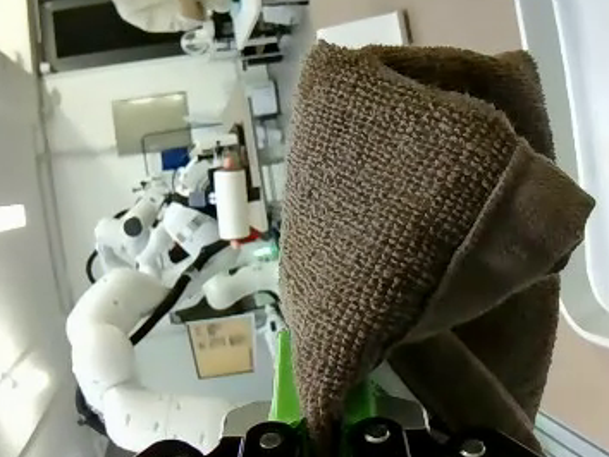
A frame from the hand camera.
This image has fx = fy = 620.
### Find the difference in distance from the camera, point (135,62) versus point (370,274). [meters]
5.64 m.

